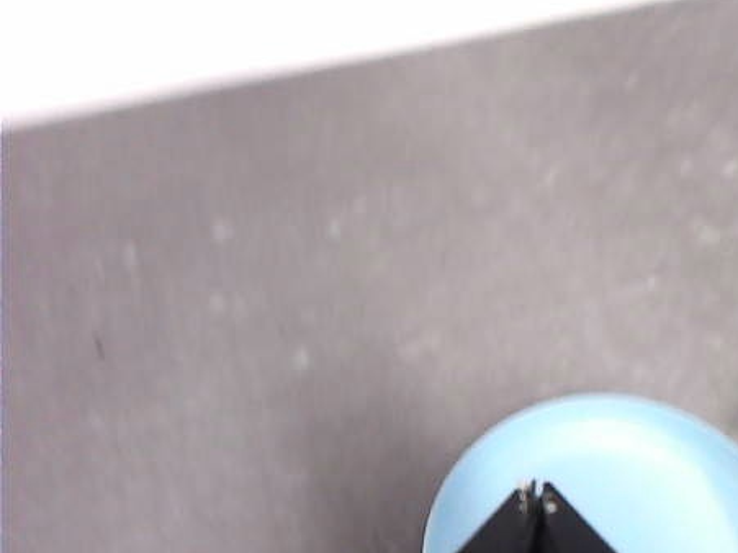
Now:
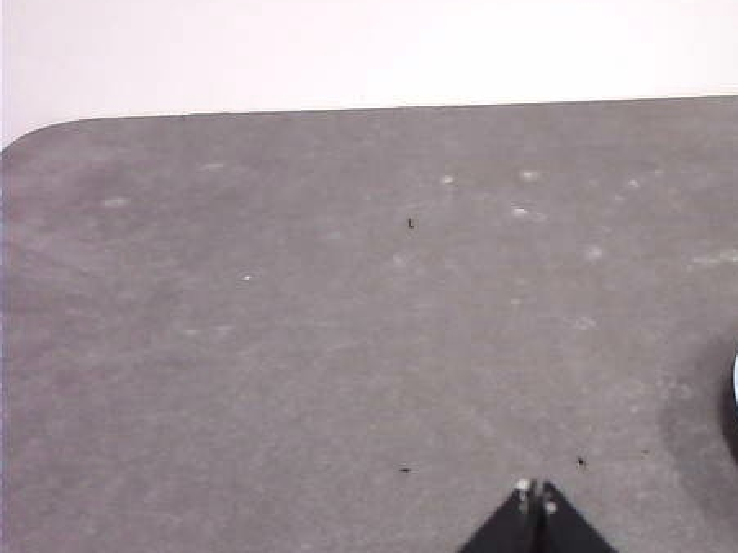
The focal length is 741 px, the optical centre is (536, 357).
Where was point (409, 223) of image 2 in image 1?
[97, 345]
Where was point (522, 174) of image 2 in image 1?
[214, 229]
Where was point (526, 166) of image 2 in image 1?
[216, 213]
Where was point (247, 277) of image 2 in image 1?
out of view
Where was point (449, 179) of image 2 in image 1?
[131, 254]
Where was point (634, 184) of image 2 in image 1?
[335, 229]
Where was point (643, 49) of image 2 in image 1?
[325, 12]
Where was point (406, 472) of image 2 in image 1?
out of view
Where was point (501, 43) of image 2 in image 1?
[156, 29]
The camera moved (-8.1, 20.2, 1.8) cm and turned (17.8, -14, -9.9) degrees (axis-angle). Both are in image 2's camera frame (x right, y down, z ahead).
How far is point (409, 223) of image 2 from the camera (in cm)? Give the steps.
Same point in image 1: (97, 345)
Lens distortion: small
Corrected for the turn = (97, 345) rotated by (-17.8, 14, 9.9) degrees = (295, 514)
Shift in y = 514 - 223 = 291 px
Pixels from centre = 514 - 357 = 157 px
Depth = (focal length · move down - pixels from centre · move ahead) / shift = (741 · 20.2 - 157 · 1.8) / 291 = (14968.2 - 282.6) / 291 = 14685.6 / 291 = 50.5 cm
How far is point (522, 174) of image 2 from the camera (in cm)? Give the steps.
Same point in image 1: (214, 229)
Lens distortion: small
Corrected for the turn = (214, 229) rotated by (-17.8, 14, 9.9) degrees = (420, 428)
Shift in y = 428 - 174 = 254 px
Pixels from centre = 428 - 357 = 71 px
Depth = (focal length · move down - pixels from centre · move ahead) / shift = (741 · 20.2 - 71 · 1.8) / 254 = (14968.2 - 127.8) / 254 = 14840.4 / 254 = 58.4 cm
